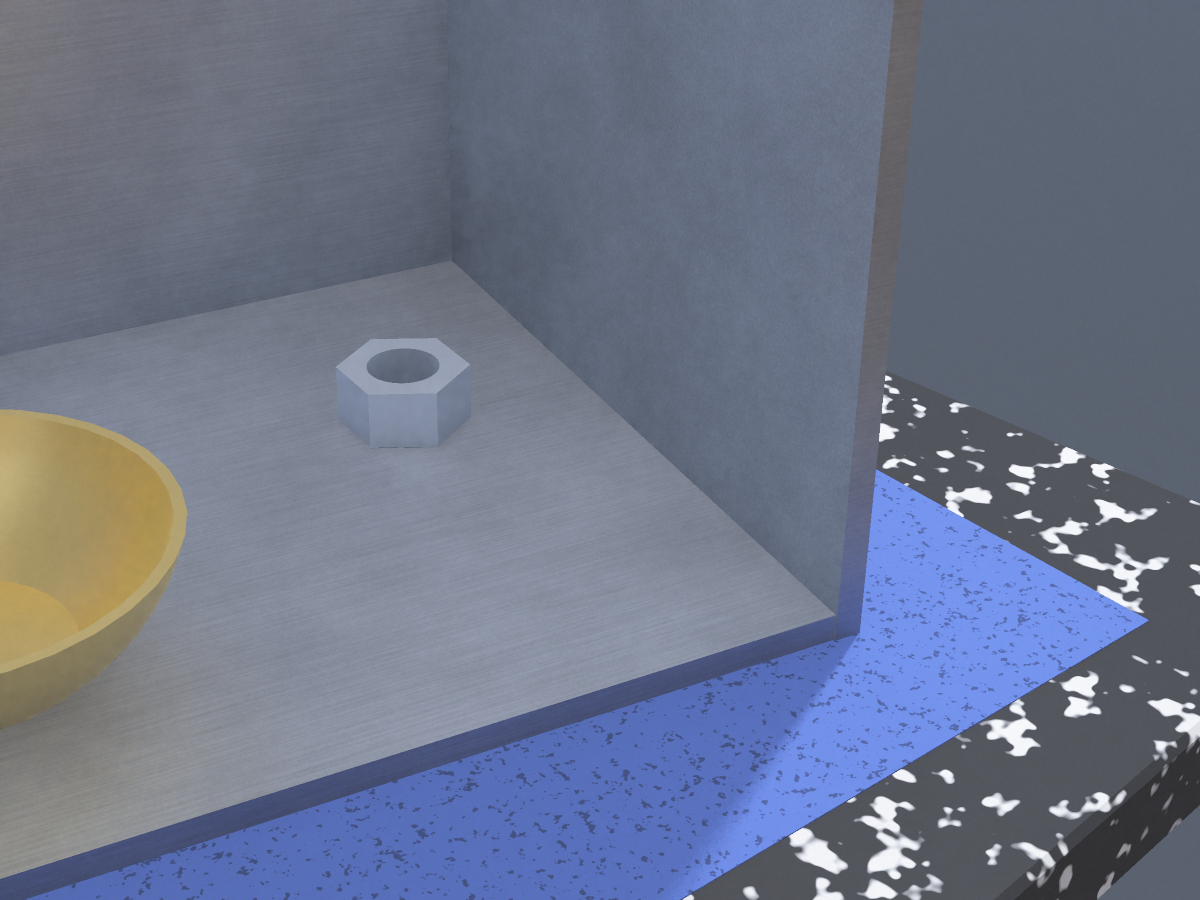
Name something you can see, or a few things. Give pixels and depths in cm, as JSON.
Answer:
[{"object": "nut", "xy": [403, 392], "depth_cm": 56.2}]

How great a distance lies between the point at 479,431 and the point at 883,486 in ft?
0.369

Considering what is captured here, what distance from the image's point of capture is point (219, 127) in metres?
0.611

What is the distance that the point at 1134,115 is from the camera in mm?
3327

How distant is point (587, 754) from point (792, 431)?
95mm

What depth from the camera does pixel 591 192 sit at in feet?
1.872

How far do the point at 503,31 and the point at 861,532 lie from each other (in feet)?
0.639

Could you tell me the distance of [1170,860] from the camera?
1.815 meters

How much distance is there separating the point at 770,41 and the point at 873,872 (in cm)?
18.6

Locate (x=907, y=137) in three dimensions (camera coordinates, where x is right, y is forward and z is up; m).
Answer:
(0.066, 0.445, 0.067)

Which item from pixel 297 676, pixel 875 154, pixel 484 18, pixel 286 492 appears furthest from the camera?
pixel 484 18

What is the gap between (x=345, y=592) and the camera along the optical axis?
0.510 meters

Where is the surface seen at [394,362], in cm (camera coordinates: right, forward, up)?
(-5.8, 58.5, 2.5)

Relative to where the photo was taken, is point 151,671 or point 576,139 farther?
point 576,139

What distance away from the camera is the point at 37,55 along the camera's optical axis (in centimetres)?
57.5

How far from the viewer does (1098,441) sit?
2.436m

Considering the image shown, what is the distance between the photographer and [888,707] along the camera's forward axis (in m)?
0.486

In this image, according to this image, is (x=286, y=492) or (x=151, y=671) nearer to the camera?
(x=151, y=671)
